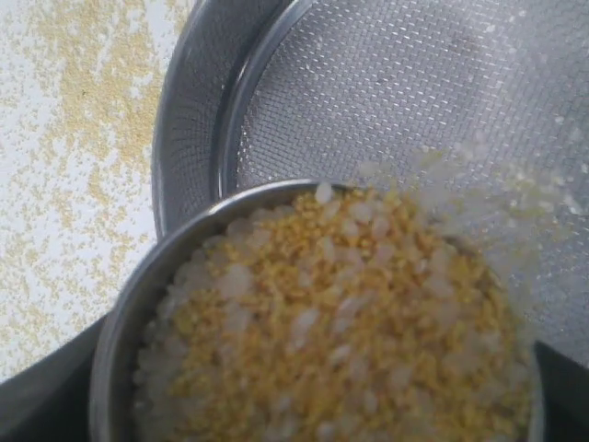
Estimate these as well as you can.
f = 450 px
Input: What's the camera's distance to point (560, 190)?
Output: That's 17 centimetres.
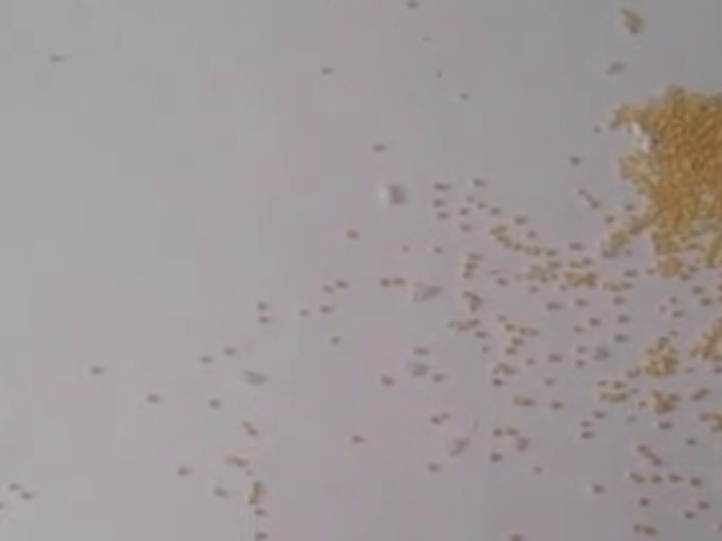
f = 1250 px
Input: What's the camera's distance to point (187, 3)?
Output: That's 27 centimetres.
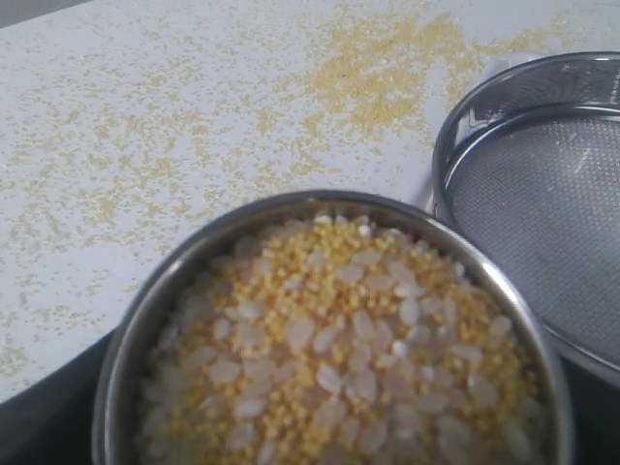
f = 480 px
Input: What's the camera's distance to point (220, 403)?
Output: That's 7 centimetres.
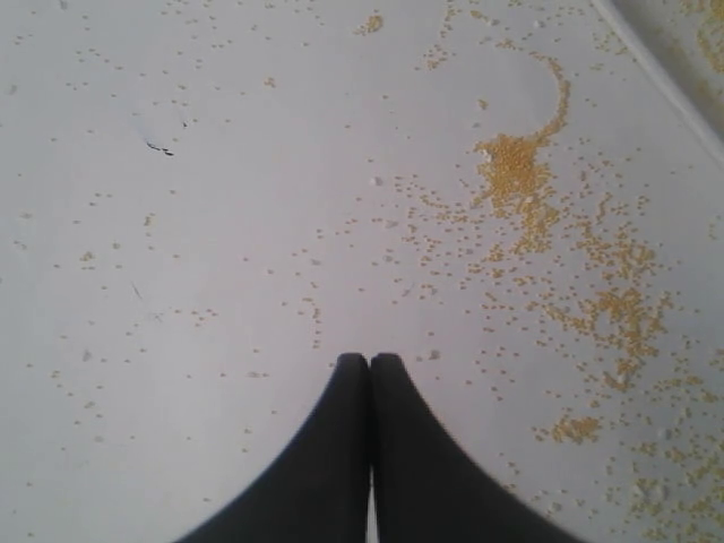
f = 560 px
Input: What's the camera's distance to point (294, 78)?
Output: That's 27 centimetres.
